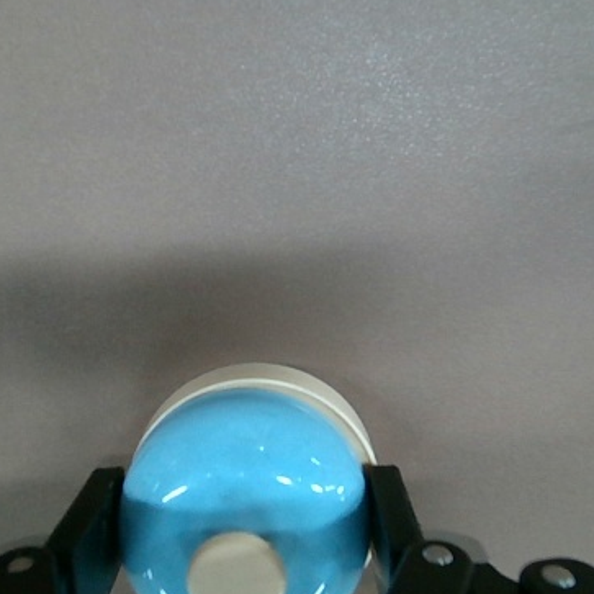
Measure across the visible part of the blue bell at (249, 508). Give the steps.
True size ≈ 5.3 cm
Edges: (121, 504), (368, 512)
Size in the image = √((368 − 121)² + (512 − 504)²) = 247 px
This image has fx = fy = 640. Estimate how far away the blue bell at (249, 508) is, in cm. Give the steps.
Depth = focal length × true size ÷ size in the image = 640 × 5.3 ÷ 247 = 13.7 cm
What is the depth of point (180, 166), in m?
0.154
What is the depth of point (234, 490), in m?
0.127
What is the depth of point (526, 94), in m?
0.154
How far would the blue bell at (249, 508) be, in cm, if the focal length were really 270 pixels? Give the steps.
Depth = focal length × true size ÷ size in the image = 270 × 5.3 ÷ 247 = 5.8 cm
